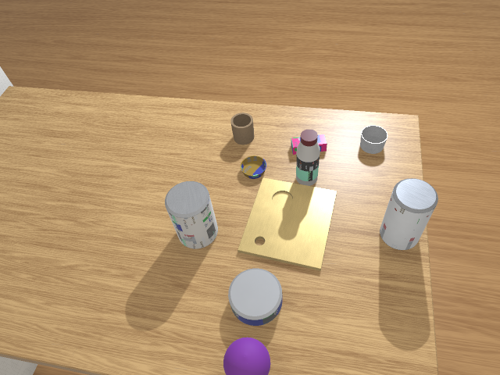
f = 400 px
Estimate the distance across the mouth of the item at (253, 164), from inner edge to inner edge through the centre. 2.0 in
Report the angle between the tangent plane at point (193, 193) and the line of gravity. 90°
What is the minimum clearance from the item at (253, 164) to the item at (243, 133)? 1.9 in
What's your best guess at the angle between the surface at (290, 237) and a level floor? 0°
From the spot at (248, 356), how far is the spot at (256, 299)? 3.8 in
